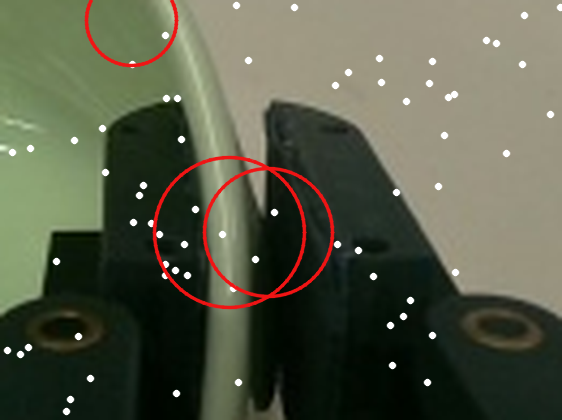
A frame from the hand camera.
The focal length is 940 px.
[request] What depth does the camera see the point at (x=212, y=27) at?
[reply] 16.4 cm
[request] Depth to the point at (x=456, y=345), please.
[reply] 7.1 cm
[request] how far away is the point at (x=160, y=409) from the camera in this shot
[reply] 7.6 cm
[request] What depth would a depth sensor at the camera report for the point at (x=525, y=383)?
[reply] 6.7 cm
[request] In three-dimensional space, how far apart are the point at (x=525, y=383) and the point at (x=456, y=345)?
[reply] 0.6 cm
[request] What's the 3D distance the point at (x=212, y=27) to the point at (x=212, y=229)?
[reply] 9.1 cm
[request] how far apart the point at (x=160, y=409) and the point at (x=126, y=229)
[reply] 1.5 cm
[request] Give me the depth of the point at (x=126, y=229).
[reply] 7.7 cm
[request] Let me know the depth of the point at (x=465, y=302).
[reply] 7.6 cm
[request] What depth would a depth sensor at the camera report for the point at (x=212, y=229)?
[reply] 8.0 cm
